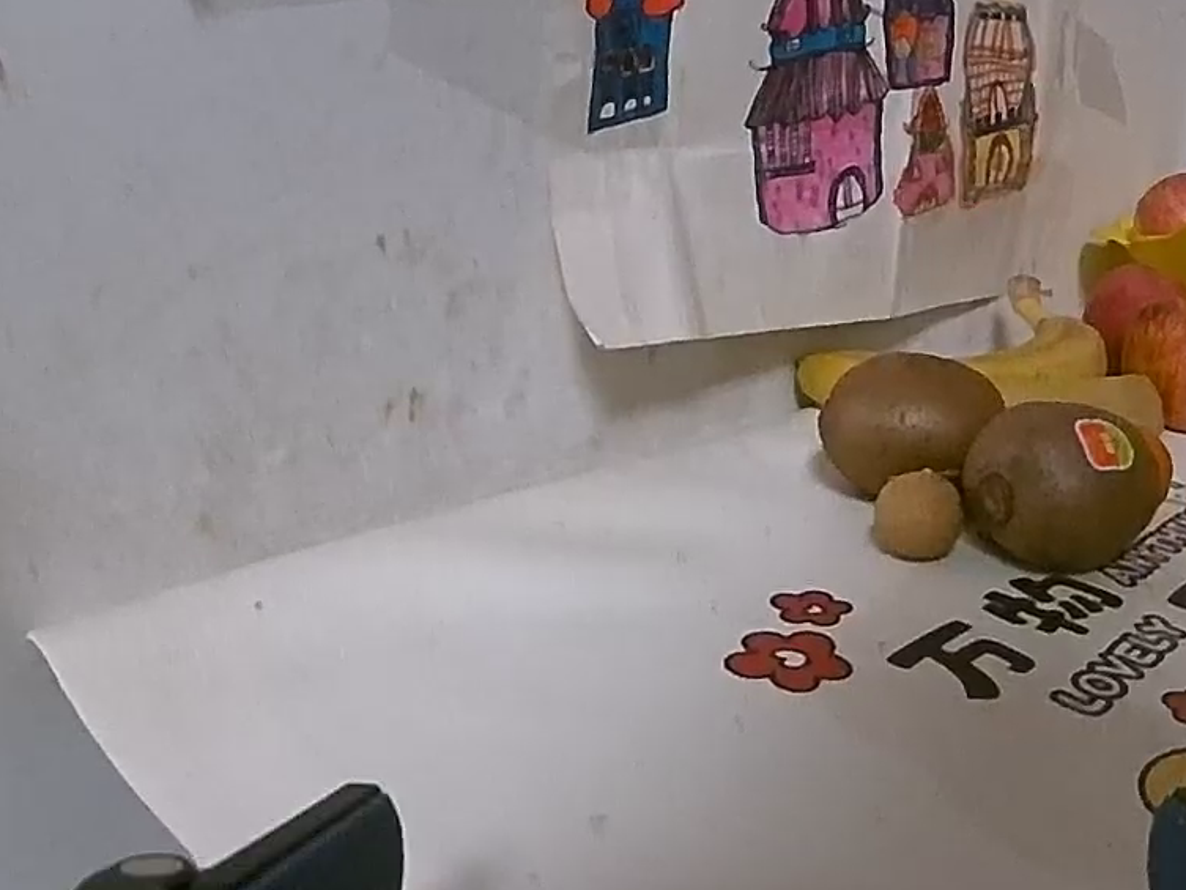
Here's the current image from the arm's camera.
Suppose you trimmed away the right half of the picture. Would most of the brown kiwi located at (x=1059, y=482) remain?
no
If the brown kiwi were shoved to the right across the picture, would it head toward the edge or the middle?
the edge
